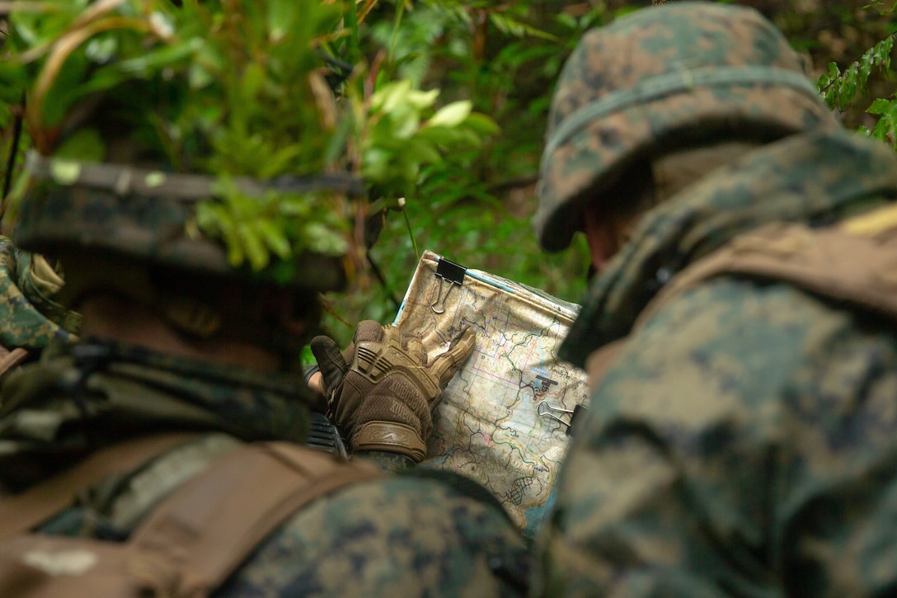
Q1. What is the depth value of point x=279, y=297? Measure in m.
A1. It's 0.98 meters away.

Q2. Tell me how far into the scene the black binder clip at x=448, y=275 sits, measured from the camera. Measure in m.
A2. 1.44 meters or so.

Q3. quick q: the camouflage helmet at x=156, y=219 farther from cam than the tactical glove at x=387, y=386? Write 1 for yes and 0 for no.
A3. 0

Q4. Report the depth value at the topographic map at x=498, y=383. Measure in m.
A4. I'd say 1.40 meters.

